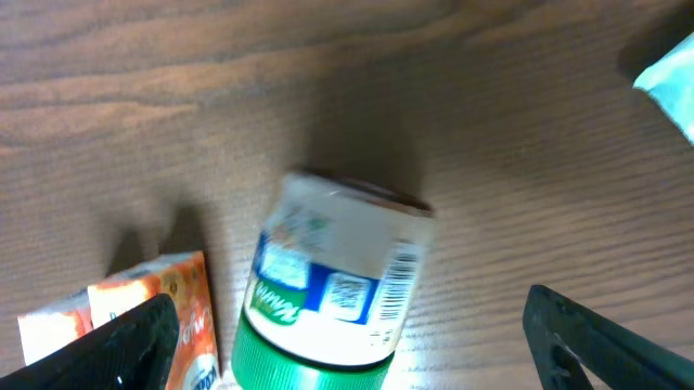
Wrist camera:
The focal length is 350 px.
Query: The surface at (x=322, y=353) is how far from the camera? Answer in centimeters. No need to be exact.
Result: 11 centimeters.
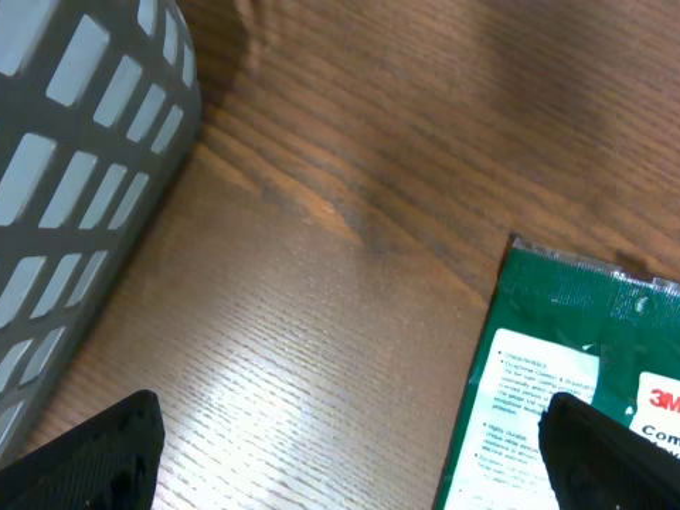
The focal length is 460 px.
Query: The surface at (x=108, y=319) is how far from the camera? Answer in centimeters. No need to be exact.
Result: 24 centimeters.
